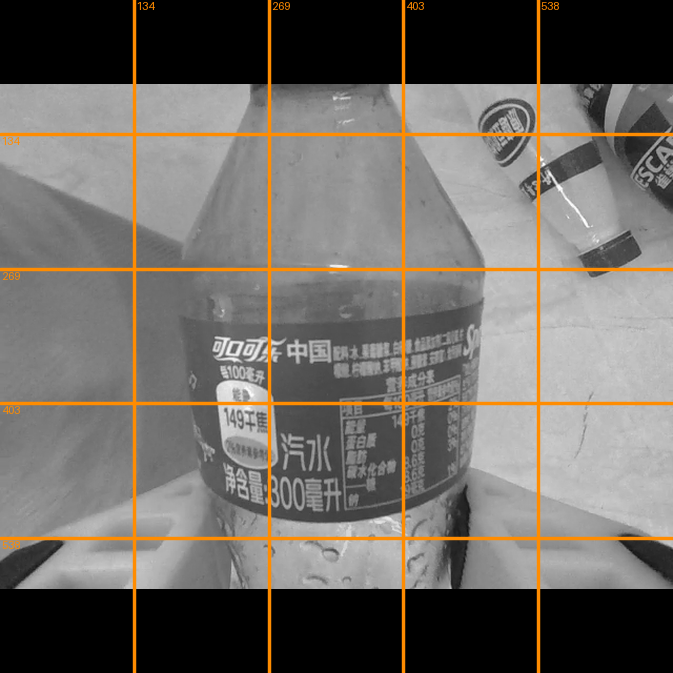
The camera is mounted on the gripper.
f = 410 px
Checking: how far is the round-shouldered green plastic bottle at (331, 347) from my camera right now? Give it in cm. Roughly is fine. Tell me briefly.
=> Maybe 6 centimeters.
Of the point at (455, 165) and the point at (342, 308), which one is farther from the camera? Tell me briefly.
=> Probably the point at (455, 165).
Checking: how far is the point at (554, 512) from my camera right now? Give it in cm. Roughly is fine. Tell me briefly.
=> Roughly 7 centimeters from the viewpoint.
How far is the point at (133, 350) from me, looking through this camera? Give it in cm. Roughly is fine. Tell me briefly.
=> I'd say 20 centimeters.
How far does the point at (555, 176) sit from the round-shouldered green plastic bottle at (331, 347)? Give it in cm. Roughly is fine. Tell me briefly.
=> I get 25 centimeters.
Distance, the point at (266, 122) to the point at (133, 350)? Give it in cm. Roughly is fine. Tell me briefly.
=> Approximately 16 centimeters.
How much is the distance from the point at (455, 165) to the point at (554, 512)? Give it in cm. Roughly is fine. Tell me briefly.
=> roughly 29 centimeters
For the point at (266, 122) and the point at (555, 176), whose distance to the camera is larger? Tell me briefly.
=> It would be the point at (555, 176).
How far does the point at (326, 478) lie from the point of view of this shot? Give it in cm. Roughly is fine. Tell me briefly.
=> Close to 7 centimeters.
